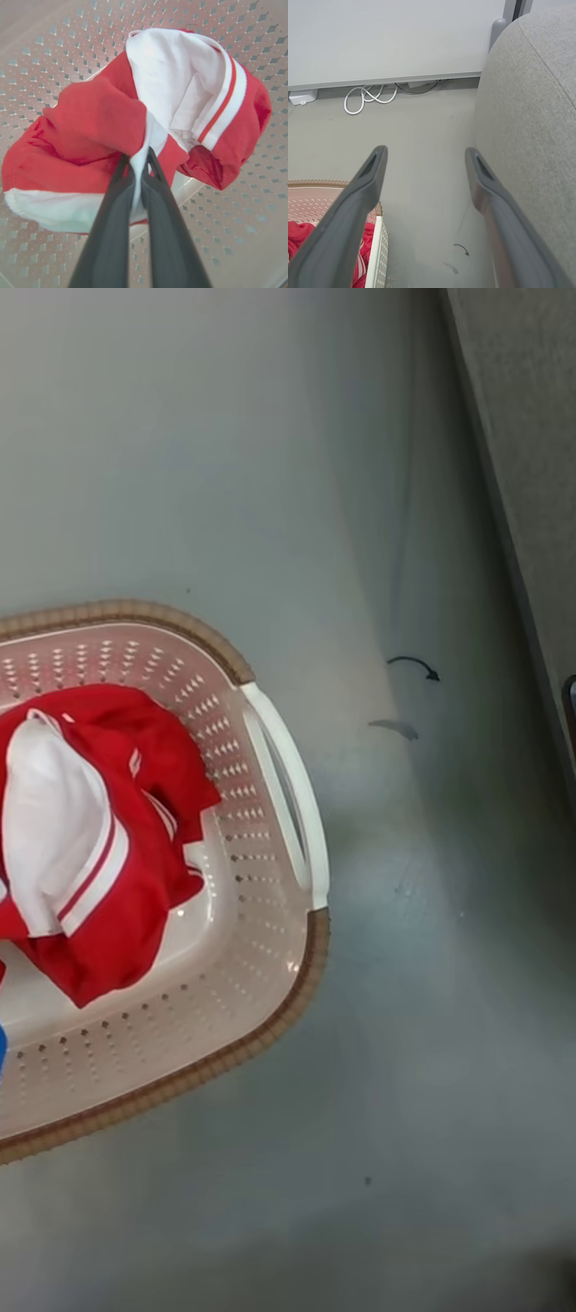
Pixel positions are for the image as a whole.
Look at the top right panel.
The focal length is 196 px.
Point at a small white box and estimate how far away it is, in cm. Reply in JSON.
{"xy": [302, 96], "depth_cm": 74.4}
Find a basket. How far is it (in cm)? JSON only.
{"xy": [293, 184], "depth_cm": 33.6}
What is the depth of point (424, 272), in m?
0.372
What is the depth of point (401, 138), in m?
0.601
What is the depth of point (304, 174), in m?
0.540
